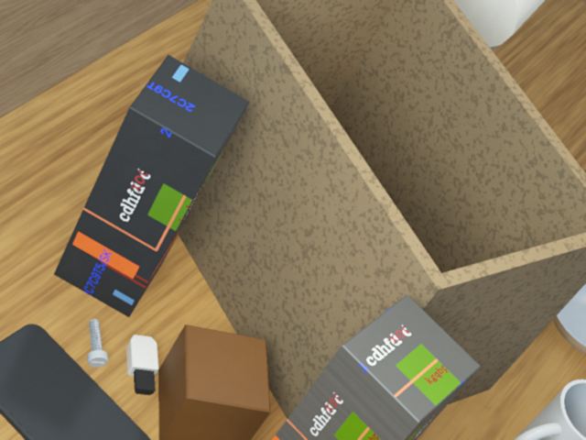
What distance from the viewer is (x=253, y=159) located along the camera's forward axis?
1.07 meters

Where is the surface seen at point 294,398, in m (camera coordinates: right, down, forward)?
(0.001, 0.137, 1.086)

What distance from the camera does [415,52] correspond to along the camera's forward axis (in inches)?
46.65

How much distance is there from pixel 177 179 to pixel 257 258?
0.13 m

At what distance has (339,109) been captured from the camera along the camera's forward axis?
1.28 m

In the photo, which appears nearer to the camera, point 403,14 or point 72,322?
point 72,322

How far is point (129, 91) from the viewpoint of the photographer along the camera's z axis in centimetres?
126.0

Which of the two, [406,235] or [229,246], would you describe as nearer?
[406,235]

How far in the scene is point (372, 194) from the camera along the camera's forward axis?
96.9cm

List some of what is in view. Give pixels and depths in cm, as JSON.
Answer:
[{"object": "plug", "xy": [142, 363], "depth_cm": 106.1}, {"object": "block", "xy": [213, 386], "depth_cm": 100.9}]

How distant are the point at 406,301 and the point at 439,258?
285mm

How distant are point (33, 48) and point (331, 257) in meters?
1.61

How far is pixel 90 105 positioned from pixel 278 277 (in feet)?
0.88

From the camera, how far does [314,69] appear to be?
3.984ft

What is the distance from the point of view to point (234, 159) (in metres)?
1.09

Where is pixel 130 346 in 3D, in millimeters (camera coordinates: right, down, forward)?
(-123, 96, 1069)

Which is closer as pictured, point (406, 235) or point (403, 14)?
point (406, 235)

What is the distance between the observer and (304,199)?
103.0 cm
